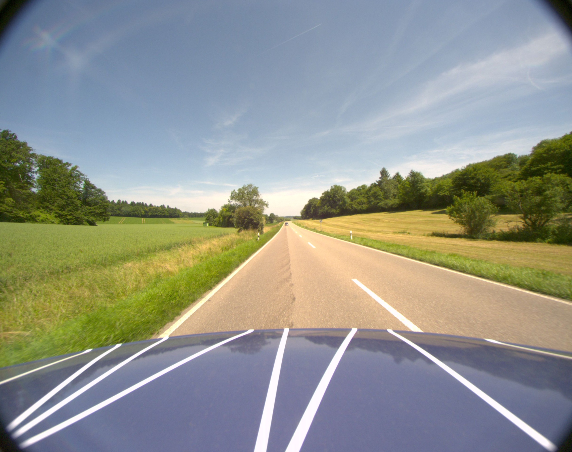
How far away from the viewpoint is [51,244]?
13.1 meters

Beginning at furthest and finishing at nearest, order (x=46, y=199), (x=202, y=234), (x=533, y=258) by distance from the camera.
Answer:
(x=46, y=199) > (x=202, y=234) > (x=533, y=258)

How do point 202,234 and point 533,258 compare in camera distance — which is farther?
point 202,234

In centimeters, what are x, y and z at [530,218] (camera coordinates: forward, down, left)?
(2217, -110, -2682)

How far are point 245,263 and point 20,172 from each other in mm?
102372

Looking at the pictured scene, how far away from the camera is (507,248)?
17.8 meters

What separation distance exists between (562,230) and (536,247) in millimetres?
5239

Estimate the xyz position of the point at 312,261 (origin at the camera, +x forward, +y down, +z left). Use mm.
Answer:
(9208, 1515, -1162)

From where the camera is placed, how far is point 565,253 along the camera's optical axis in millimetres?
15712

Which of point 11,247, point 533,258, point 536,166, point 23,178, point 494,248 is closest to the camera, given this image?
point 11,247

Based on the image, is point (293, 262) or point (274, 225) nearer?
point (293, 262)

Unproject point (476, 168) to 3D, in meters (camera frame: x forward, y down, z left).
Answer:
(61.02, -18.22, -57.66)

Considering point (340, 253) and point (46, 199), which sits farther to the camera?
point (46, 199)

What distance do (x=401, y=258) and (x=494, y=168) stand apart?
77733mm

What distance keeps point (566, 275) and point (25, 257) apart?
83.9ft

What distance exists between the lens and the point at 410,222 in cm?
5820

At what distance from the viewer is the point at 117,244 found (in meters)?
15.2

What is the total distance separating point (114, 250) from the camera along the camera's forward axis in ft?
44.6

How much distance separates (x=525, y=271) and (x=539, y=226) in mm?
19754

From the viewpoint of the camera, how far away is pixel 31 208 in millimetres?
75217

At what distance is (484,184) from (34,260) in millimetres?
88958

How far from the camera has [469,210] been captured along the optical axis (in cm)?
2709

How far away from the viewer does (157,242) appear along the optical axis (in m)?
18.2
